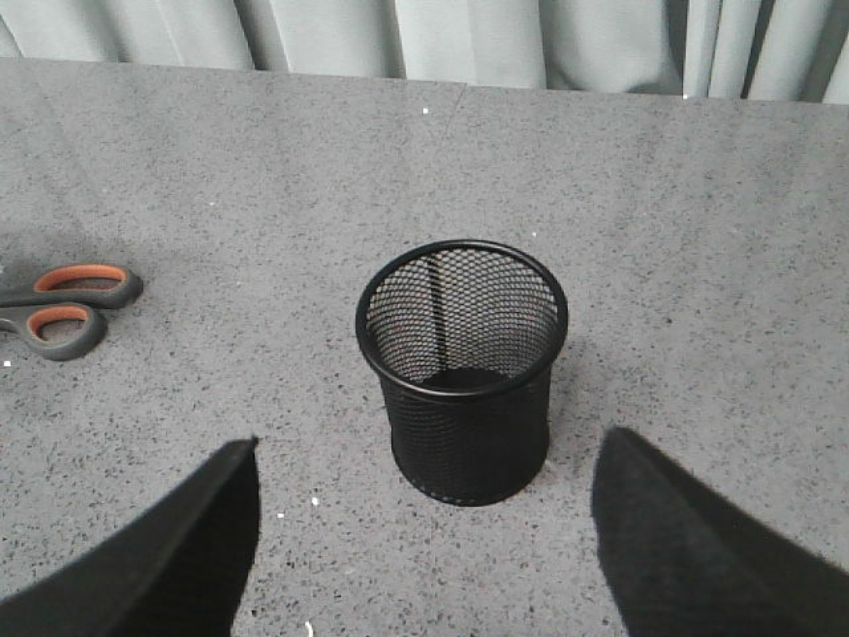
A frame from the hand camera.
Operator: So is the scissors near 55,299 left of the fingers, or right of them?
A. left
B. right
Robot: A
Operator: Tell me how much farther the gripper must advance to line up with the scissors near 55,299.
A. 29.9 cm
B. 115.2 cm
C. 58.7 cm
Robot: A
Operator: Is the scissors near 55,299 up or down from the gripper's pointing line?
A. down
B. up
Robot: A
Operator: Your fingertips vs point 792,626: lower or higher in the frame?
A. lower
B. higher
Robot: B
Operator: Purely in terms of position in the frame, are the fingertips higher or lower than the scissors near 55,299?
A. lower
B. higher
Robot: A
